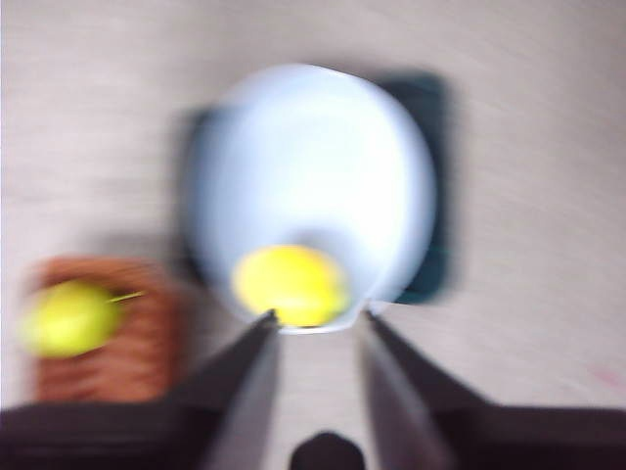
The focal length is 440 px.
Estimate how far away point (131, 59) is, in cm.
48.4
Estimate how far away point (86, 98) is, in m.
0.526
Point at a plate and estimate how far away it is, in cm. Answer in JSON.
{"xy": [323, 147], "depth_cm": 34.7}
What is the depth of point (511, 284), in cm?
28.4
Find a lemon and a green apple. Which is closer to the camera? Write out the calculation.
Lemon: pixel (289, 284), depth ≈ 29.8 cm
Green apple: pixel (68, 317), depth ≈ 40.9 cm
Depths: 29.8 < 40.9
Answer: lemon
